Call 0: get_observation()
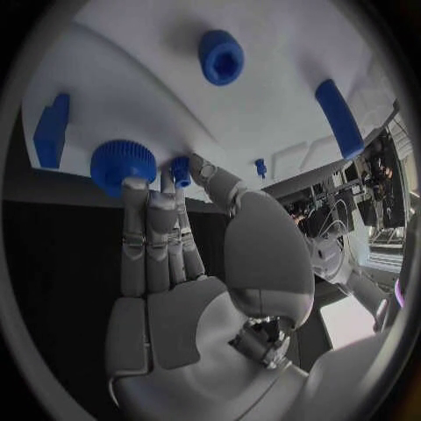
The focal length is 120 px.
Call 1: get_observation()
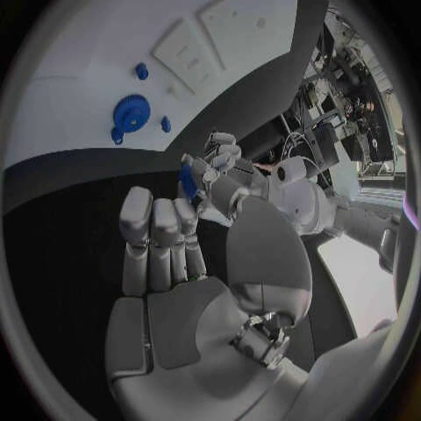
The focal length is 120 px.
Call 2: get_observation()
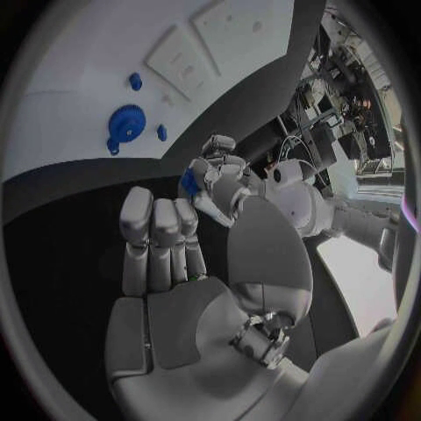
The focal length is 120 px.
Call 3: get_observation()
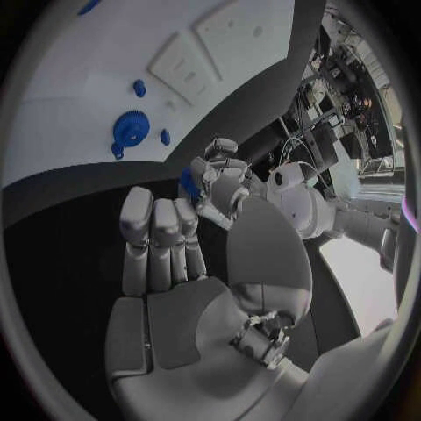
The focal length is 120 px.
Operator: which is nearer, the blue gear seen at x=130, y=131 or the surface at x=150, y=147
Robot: blue gear seen at x=130, y=131
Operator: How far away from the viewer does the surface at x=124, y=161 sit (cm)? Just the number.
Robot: 22.4
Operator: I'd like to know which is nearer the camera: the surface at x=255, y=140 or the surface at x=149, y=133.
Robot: surface at x=149, y=133
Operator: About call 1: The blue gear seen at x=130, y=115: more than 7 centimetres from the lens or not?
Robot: Yep
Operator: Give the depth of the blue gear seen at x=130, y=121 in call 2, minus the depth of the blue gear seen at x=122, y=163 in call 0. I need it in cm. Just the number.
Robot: 5.8
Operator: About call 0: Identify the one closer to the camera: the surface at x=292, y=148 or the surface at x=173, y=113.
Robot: surface at x=173, y=113
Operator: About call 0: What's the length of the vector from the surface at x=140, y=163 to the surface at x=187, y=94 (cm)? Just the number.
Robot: 5.5
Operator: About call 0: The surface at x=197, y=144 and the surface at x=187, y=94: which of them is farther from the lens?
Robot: surface at x=197, y=144
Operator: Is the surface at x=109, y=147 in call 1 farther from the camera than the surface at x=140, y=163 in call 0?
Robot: Yep
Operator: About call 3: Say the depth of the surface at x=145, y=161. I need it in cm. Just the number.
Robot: 28.1
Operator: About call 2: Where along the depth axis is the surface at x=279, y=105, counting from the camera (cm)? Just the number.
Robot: 35.9
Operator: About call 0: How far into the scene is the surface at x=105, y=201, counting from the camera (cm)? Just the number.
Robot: 16.4
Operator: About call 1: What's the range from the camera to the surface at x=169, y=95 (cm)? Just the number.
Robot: 16.2
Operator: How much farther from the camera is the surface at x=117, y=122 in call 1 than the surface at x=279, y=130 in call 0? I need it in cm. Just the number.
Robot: 3.8
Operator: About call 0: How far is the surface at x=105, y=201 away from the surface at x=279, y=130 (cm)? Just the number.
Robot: 26.6
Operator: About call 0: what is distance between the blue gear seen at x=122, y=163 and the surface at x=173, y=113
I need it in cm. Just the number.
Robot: 4.9
